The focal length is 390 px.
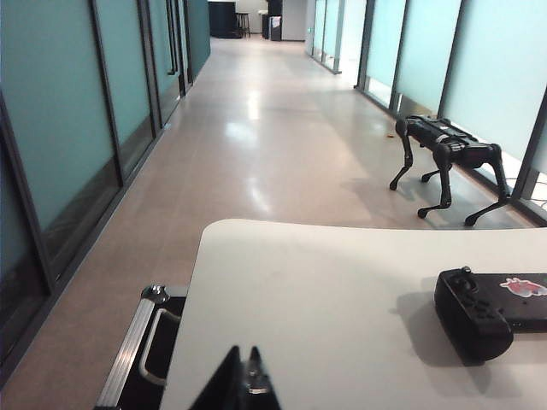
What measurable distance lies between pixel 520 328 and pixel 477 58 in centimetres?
272.4

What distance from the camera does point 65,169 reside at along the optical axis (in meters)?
1.532

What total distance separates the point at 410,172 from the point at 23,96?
224.6 centimetres

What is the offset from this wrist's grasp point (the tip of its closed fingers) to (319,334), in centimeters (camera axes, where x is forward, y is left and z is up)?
(30.1, -4.8, -9.3)

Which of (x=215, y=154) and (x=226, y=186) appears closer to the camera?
(x=226, y=186)

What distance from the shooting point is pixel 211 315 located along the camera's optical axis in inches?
16.17

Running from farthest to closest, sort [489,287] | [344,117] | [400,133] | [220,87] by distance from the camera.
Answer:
1. [220,87]
2. [344,117]
3. [400,133]
4. [489,287]

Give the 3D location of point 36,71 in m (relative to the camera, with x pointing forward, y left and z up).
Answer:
(1.310, 0.823, 0.454)

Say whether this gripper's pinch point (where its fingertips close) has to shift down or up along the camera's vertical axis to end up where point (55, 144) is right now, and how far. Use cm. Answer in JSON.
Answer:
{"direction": "up", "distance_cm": 26.6}

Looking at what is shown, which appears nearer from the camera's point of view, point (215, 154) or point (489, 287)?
point (489, 287)

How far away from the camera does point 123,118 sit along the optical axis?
89.31 inches

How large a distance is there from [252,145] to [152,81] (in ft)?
2.891

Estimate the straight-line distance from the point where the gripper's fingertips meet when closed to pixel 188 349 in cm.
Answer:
30.1

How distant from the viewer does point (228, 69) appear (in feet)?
19.163

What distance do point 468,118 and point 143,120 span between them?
227.0 centimetres

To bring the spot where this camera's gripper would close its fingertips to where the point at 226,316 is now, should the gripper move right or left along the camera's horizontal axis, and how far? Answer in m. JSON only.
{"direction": "left", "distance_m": 0.049}

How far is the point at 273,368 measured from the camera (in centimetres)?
35.6

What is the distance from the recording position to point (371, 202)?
7.385ft

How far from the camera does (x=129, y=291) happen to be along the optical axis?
1.461 metres

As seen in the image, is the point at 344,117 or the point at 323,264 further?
the point at 344,117

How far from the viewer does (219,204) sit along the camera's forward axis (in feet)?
6.999

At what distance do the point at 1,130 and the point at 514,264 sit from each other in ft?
4.198

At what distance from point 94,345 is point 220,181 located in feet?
4.395

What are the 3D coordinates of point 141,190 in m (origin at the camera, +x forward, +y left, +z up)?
(2.257, 0.809, 0.093)

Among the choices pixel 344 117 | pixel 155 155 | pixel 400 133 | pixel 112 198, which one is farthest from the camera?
pixel 344 117

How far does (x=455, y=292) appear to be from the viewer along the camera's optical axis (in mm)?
405

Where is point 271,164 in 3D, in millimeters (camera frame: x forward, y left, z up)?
(2707, 66, 292)
